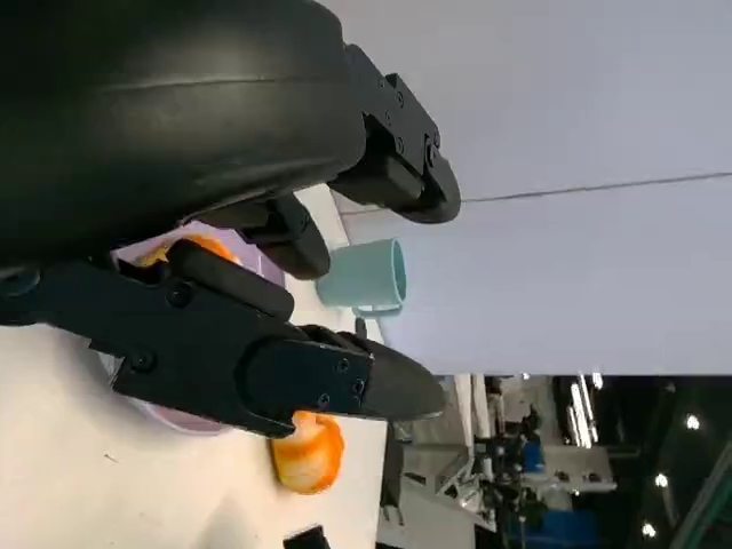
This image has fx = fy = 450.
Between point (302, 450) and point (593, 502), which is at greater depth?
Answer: point (593, 502)
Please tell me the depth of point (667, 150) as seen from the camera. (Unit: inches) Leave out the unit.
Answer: 19.1
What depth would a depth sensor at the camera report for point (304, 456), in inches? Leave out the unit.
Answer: 15.1
